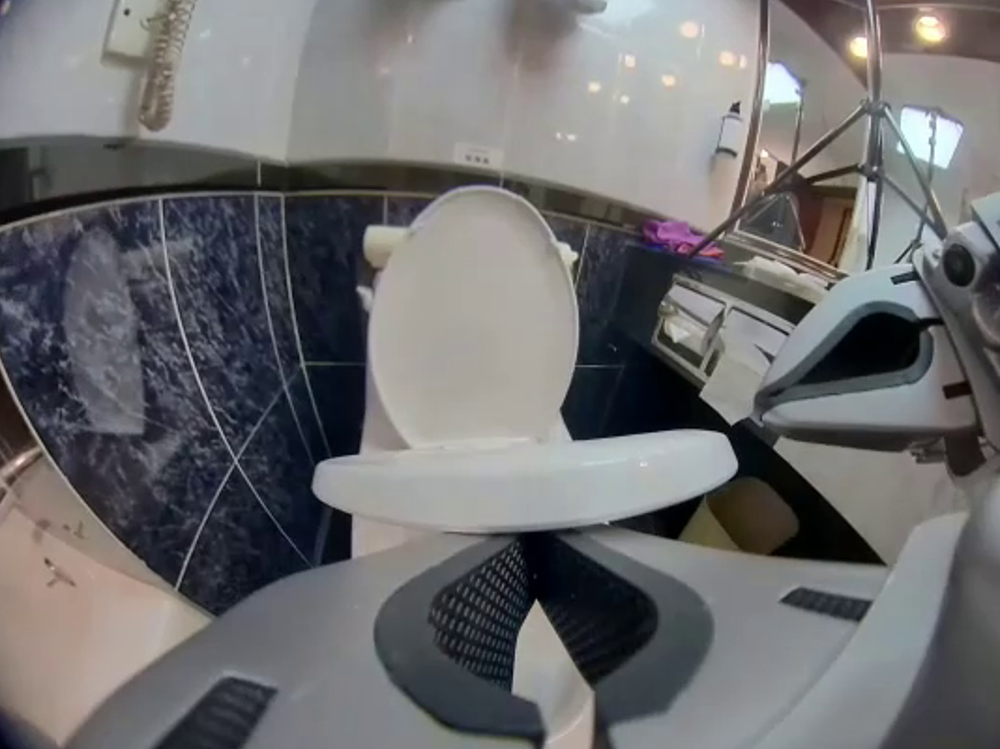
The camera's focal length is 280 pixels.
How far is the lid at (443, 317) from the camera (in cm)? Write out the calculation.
Actual size: about 34.2 cm
Opposite edges: (371, 317), (577, 317)
Size in pixels = 577 - 371 = 206 px
Depth = focal length * actual size / size in pixels = 280 * 34.2 / 206 = 46.5 cm
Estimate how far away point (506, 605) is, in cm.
8.6
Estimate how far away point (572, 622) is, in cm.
8.0
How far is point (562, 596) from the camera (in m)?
0.09
